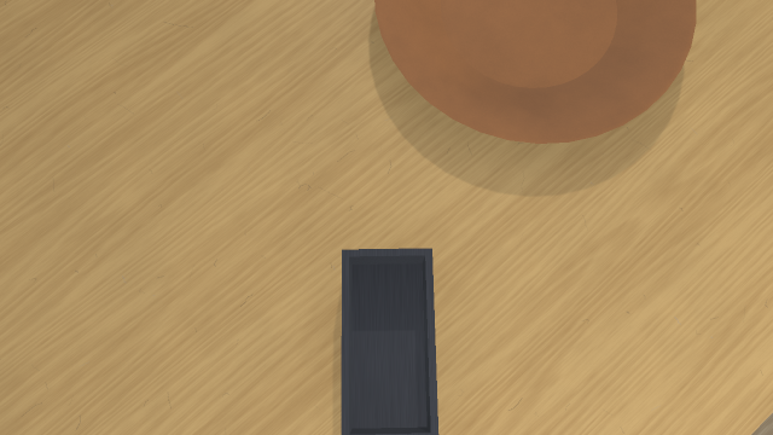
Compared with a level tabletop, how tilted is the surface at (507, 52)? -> 0°.
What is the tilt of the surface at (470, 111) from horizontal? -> 23°.
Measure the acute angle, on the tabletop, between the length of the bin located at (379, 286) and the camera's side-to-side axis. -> 89°.
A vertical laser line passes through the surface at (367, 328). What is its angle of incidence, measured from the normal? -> 0°.
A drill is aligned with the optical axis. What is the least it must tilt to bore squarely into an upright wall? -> 76°.
